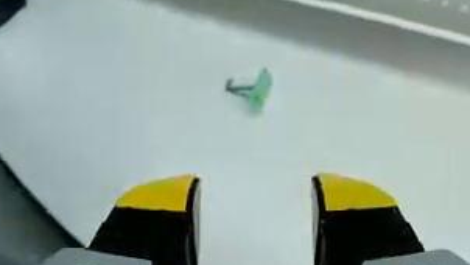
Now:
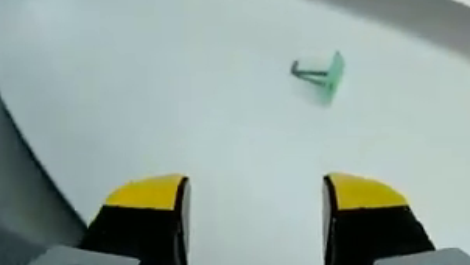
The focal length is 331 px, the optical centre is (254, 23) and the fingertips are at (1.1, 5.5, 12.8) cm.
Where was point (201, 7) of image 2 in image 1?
[150, 40]
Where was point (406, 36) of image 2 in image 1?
[328, 54]
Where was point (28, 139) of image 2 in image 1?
[6, 160]
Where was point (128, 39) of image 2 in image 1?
[88, 70]
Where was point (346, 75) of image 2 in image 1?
[273, 88]
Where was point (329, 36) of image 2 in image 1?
[259, 59]
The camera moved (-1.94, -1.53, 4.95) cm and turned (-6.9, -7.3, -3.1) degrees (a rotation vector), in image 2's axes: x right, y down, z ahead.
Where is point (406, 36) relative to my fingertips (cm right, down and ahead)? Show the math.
Same point in image 1: (328, 54)
Lens distortion: too large to triangulate
Depth by eye ≈ 29.5 cm
Right of the camera ≈ 14.7 cm
Down from the camera ≈ 1.3 cm
Offset = (right, down, depth) − fingertips = (14.7, 1.3, 29.5) − (1.1, 5.5, 12.8) = (13.6, -4.2, 16.7) cm
Between the fingers? no
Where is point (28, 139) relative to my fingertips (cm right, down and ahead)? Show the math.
Same point in image 1: (6, 160)
Lens distortion: too large to triangulate
Depth by eye ≈ 23.8 cm
Right of the camera ≈ -20.8 cm
Down from the camera ≈ 10.7 cm
Offset = (right, down, depth) − fingertips = (-20.8, 10.7, 23.8) − (1.1, 5.5, 12.8) = (-21.9, 5.2, 11.0) cm
Between the fingers? no
